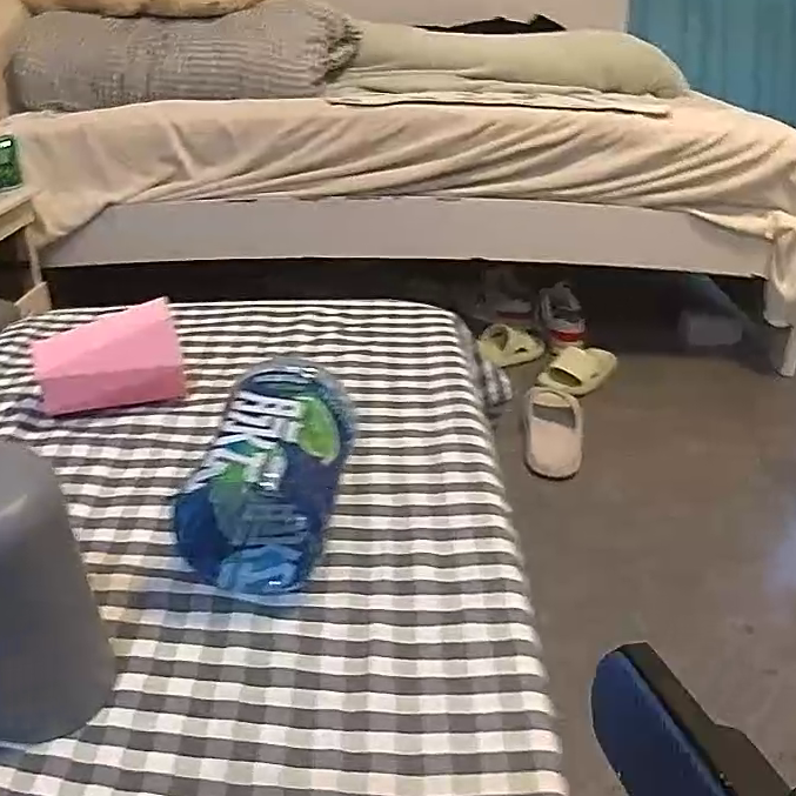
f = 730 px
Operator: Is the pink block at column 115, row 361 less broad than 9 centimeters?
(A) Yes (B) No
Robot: A
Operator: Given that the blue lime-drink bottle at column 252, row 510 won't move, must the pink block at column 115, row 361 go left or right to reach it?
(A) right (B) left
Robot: A
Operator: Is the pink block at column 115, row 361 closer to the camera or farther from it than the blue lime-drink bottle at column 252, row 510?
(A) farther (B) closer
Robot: A
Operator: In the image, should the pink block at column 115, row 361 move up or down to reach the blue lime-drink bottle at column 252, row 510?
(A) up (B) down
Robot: B
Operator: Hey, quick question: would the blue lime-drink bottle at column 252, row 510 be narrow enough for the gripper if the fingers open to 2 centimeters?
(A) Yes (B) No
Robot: B
